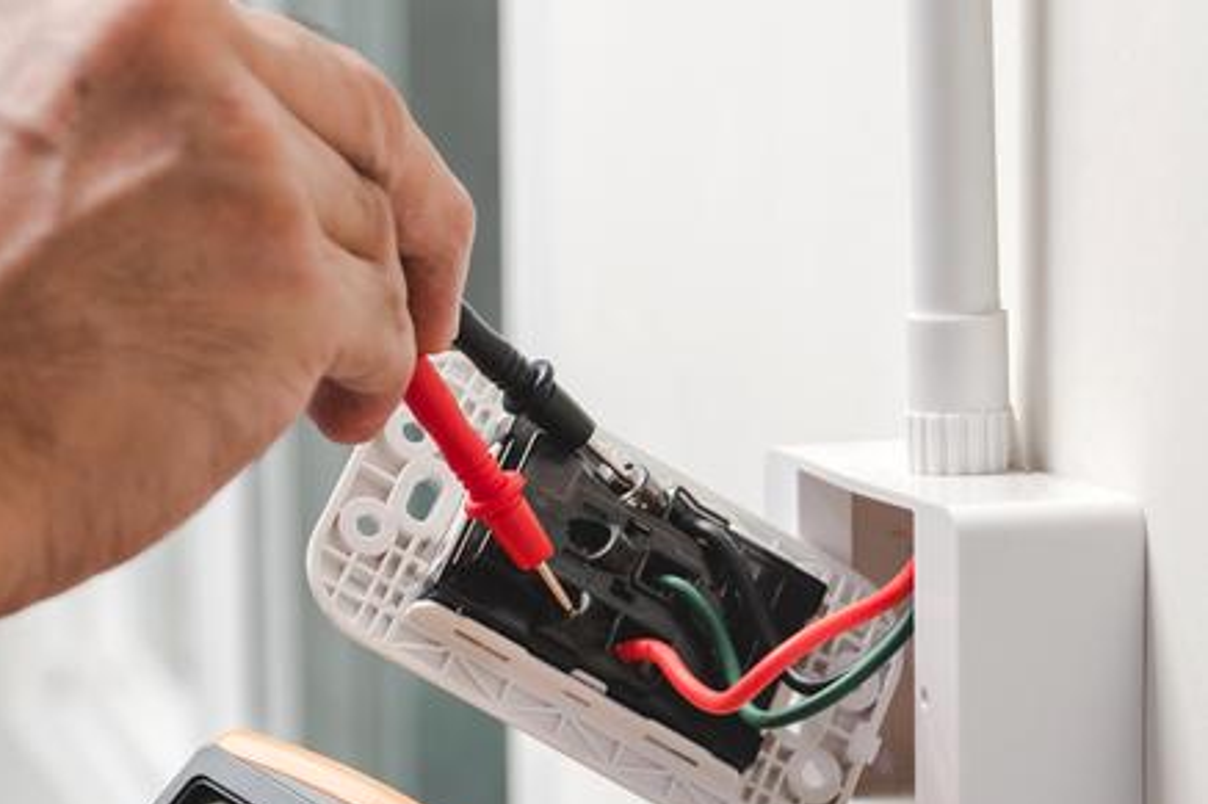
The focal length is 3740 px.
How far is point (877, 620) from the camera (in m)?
0.730
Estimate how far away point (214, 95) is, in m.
0.606
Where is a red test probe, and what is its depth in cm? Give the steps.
Position in the image: (485, 479)
Edges: (416, 363), (570, 614)
Size in the image = sqrt((570 - 416)^2 + (614 - 363)^2) = 294 px
Physical size: about 5.5 cm
Distance = focal length * physical size / size in the image = 3740 * 5.5 / 294 = 70.0 cm
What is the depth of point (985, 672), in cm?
67.7
